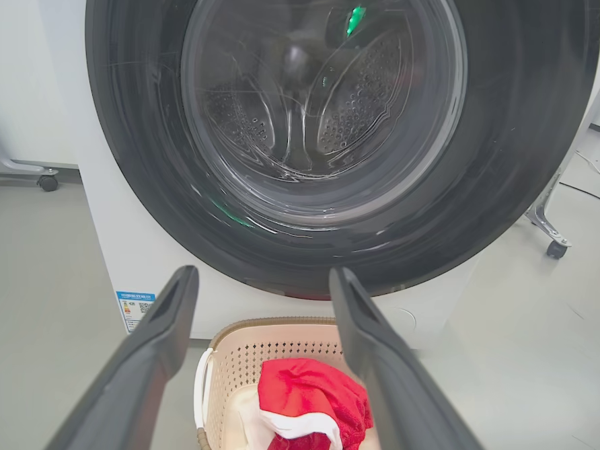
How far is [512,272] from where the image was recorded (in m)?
0.952

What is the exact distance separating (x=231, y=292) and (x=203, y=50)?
348 mm

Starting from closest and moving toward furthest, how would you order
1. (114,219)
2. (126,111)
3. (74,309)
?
(126,111) < (114,219) < (74,309)

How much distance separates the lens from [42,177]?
896 mm

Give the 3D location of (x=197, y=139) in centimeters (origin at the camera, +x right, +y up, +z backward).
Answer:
(-12.8, 10.5, -39.9)

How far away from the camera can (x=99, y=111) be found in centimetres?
33.6

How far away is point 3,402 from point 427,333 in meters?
0.706

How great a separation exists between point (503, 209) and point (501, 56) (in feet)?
0.488

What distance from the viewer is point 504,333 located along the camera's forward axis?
749mm

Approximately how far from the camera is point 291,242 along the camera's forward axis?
0.440 meters

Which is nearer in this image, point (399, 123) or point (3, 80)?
point (399, 123)

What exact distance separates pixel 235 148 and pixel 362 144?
170 mm

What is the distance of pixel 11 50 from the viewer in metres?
0.708

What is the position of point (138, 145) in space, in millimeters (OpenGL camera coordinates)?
(-184, 90, -359)

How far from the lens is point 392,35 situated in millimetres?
366

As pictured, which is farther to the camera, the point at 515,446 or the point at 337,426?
the point at 515,446

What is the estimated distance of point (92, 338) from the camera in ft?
1.896

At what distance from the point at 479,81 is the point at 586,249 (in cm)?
108.4

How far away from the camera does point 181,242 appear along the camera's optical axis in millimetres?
424

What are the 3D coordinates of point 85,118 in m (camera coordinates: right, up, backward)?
(-0.254, 0.126, -0.363)

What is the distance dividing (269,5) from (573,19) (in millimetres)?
272

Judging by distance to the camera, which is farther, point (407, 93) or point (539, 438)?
point (539, 438)

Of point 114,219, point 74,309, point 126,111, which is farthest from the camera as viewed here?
point 74,309
